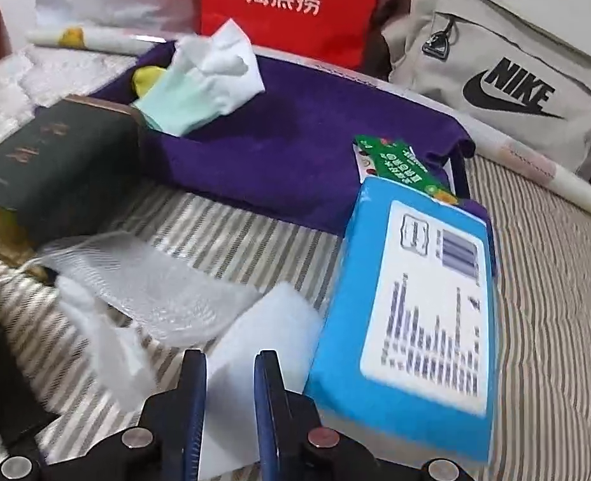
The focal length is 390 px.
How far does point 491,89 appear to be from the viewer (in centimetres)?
40.7

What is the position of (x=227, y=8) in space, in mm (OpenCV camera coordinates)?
(-79, -314, 457)

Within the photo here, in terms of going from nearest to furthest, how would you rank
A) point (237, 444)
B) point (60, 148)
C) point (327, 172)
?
point (237, 444), point (60, 148), point (327, 172)

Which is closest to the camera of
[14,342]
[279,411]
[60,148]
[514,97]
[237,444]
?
[279,411]

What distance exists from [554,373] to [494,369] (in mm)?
139

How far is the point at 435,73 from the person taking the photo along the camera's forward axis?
425 mm

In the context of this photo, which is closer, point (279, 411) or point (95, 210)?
point (279, 411)

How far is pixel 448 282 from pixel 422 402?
0.069 meters

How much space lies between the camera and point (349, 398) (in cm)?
13.9

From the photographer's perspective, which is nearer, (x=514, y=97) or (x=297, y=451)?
(x=297, y=451)

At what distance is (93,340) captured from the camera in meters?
0.183

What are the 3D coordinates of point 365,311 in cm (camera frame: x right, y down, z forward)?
(3.1, 3.0, 16.8)

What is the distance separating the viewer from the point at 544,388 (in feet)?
0.754

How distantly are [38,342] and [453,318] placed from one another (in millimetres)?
219

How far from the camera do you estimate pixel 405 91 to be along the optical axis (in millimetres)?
418

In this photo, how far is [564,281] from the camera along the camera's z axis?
1.045ft

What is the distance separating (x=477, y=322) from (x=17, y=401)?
23.5 cm

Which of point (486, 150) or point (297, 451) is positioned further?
point (486, 150)

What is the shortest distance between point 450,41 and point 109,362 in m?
0.480

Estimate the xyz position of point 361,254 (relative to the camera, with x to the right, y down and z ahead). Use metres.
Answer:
(0.033, 0.007, 0.193)

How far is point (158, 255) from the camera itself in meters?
0.233

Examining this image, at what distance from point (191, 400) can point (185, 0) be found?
0.546 metres

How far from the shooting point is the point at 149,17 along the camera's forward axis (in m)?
0.437
